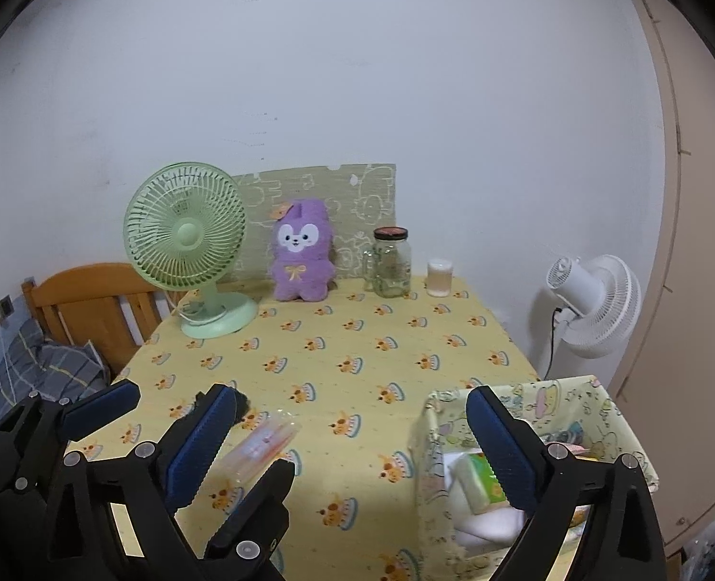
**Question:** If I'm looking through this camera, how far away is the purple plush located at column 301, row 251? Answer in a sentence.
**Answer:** Measured from the camera, the purple plush located at column 301, row 251 is 59 cm away.

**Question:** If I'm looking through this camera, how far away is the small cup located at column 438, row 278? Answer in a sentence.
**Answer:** Measured from the camera, the small cup located at column 438, row 278 is 61 cm away.

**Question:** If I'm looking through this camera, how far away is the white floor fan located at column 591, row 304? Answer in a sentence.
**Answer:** Measured from the camera, the white floor fan located at column 591, row 304 is 56 cm away.

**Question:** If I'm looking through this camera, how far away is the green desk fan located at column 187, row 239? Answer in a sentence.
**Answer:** Measured from the camera, the green desk fan located at column 187, row 239 is 39 cm away.

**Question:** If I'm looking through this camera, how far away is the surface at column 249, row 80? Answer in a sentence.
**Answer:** Measured from the camera, the surface at column 249, row 80 is 51 cm away.

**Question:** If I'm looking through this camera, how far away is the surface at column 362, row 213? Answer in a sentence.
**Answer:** Measured from the camera, the surface at column 362, row 213 is 67 cm away.

